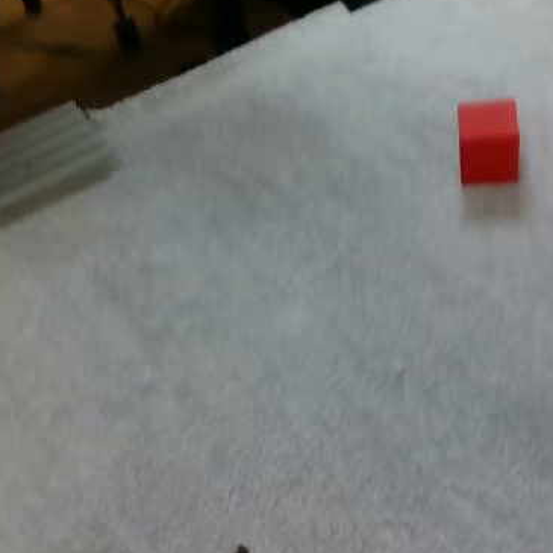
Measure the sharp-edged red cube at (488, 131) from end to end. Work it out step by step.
True span ≈ 5.3 cm
Opposite edges: (487, 102), (491, 182)
Span in the image = √((491 - 487)² + (182 - 102)²) = 80 px
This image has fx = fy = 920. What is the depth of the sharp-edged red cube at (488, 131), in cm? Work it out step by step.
Distance from the camera = focal length × true span / span in the image = 920 × 5.3 / 80 = 61.0 cm
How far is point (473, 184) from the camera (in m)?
0.64
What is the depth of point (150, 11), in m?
2.37
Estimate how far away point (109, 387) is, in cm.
55.6
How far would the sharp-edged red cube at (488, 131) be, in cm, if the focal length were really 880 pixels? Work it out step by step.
Distance from the camera = focal length × true span / span in the image = 880 × 5.3 / 80 = 58.3 cm
